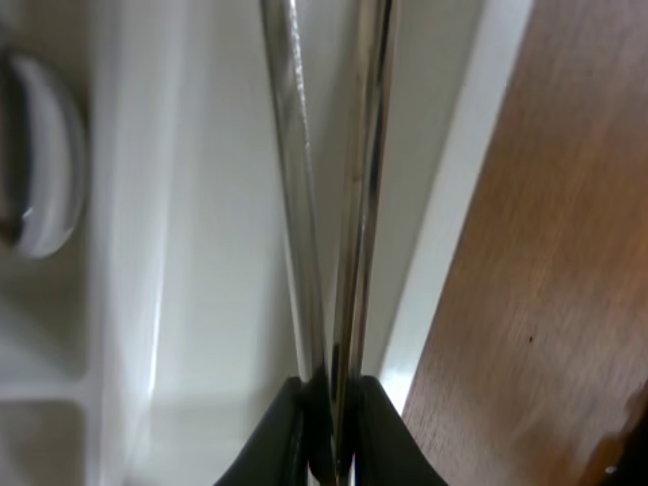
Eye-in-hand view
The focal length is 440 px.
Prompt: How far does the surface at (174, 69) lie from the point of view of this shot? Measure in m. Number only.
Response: 0.150

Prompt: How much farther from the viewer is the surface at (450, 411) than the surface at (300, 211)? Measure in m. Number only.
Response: 0.080

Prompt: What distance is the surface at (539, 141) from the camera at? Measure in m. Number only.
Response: 0.204

